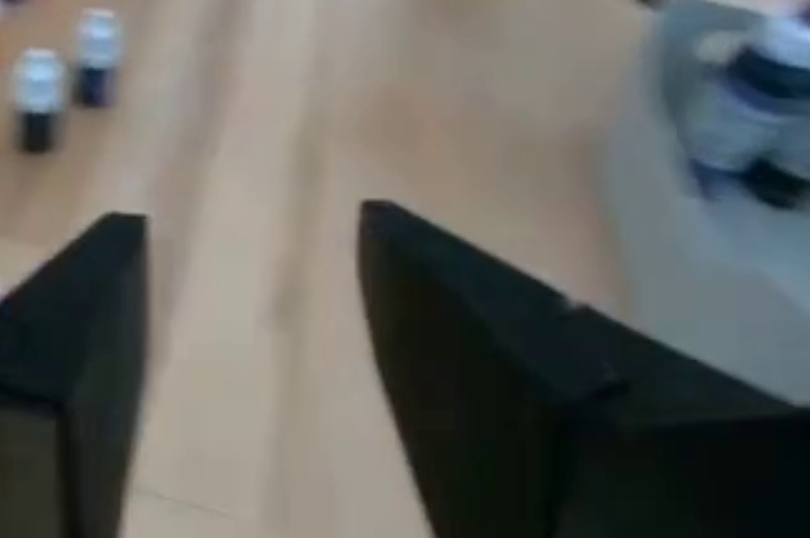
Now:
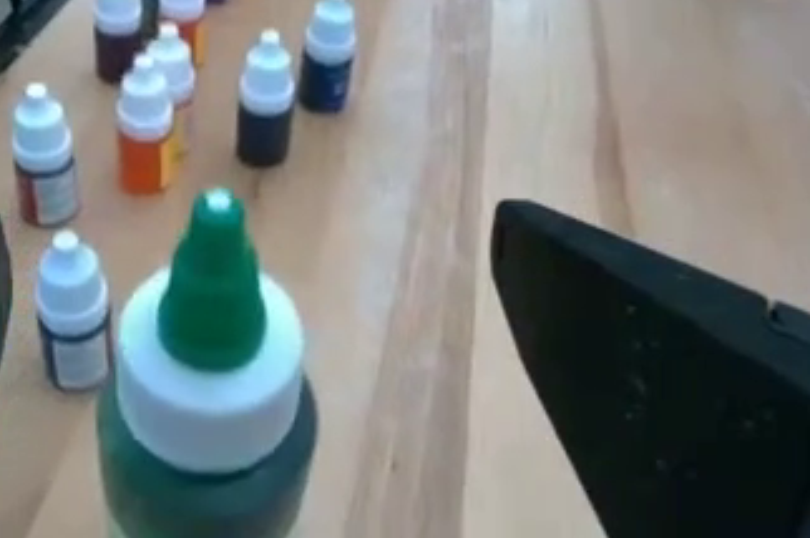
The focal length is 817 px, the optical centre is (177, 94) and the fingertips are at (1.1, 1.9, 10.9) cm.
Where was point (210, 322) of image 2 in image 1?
out of view
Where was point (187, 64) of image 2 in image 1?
out of view
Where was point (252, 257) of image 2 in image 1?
out of view
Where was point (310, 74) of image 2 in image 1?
[82, 77]
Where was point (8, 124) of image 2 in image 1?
out of view
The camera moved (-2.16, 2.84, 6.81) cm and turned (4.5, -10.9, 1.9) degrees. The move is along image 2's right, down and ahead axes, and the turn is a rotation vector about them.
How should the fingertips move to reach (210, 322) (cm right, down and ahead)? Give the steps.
Same point in image 1: out of view, so can't triangulate
Depth by eye ≈ 10.8 cm
Right of the camera = (x - centre x) × depth / focal length = (210 - 177) × 10.8 / 817 = 0.4 cm
Down from the camera = (y - centre y) × depth / focal length = (322 - 94) × 10.8 / 817 = 3.0 cm
From the fingertips = (right, down, depth) - fingertips = (0.4, 3.0, 10.8) - (1.1, 1.9, 10.9) = (-0.7, 1.1, -0.1) cm
Between the fingers? maybe
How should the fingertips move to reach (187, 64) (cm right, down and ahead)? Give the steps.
Same point in image 1: out of view, so can't triangulate
Depth by eye ≈ 26.9 cm
Right of the camera = (x - centre x) × depth / focal length = (187 - 177) × 26.9 / 817 = 0.3 cm
Down from the camera = (y - centre y) × depth / focal length = (64 - 94) × 26.9 / 817 = -1.0 cm
From the fingertips = (right, down, depth) - fingertips = (0.3, -1.0, 26.9) - (1.1, 1.9, 10.9) = (-0.8, -2.9, 16.0) cm
Between the fingers? no
